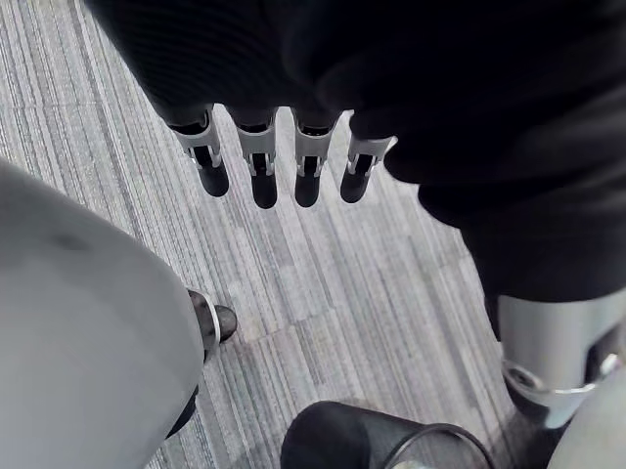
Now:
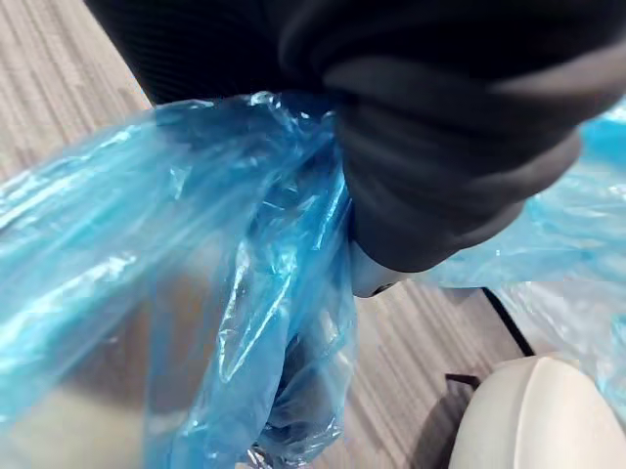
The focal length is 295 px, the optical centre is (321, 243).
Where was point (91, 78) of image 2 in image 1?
out of view
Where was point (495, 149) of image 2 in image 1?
on the gripper
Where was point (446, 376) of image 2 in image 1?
hidden
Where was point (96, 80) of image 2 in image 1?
out of view
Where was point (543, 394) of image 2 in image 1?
out of view
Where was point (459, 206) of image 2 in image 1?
on the gripper
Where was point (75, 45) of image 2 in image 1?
out of view
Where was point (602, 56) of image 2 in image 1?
out of view
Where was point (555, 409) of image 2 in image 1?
out of view
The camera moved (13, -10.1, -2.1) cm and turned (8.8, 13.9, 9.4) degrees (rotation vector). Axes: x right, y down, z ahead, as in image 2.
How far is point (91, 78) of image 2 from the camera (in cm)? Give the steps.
Match in image 1: out of view, so can't triangulate
Depth ≈ 70.0 cm
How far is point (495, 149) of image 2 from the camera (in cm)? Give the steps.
Match in image 1: it moves with the camera, so can't triangulate
Depth ≈ 4.4 cm
